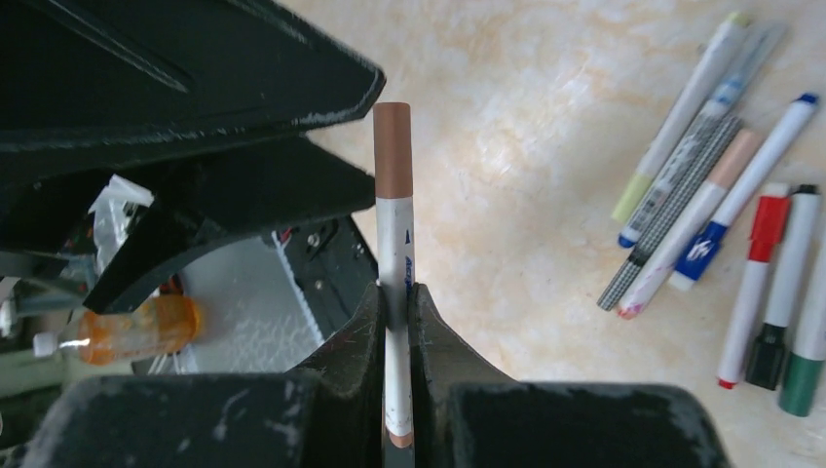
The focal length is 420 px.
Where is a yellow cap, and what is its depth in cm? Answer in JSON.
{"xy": [641, 180], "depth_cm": 24.9}
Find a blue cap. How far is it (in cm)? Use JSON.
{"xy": [703, 246], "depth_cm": 22.8}
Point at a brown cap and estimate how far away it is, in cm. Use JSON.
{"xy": [391, 112], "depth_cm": 12.3}
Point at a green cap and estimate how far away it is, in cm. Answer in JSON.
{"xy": [804, 370], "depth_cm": 20.3}
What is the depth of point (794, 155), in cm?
21.0
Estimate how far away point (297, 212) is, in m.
0.167
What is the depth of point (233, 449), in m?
0.030
